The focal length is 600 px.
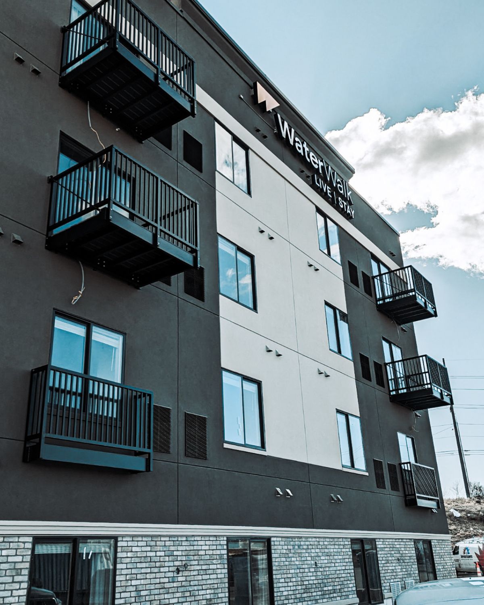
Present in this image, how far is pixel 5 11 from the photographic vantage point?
11.6 metres

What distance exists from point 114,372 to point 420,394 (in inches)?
593

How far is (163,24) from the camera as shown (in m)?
15.8

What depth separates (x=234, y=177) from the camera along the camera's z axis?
1741 cm

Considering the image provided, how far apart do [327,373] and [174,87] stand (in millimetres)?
9688

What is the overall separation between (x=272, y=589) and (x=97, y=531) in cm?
564

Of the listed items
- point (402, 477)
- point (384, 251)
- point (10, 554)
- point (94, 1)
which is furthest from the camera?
point (384, 251)

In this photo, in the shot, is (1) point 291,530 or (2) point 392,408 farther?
(2) point 392,408

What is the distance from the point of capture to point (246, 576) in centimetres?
1324

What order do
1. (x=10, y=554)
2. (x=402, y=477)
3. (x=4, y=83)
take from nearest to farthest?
(x=10, y=554) < (x=4, y=83) < (x=402, y=477)

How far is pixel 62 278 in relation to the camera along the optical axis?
11109mm

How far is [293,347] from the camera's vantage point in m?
17.5

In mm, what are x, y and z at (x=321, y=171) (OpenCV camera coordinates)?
(2964, -4910, 22500)

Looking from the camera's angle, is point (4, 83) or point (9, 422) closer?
point (9, 422)

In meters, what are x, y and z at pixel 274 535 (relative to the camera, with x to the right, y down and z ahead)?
(0.79, 5.59, 14.41)

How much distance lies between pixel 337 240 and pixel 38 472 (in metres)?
16.0

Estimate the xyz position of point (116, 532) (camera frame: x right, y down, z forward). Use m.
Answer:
(-2.18, 4.00, 10.45)

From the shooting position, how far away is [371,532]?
18797mm

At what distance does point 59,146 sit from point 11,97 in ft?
3.99

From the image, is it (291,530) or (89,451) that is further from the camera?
(291,530)

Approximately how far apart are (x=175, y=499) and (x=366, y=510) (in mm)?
9130

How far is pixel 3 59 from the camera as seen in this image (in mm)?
11336

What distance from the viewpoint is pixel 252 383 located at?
50.9 feet
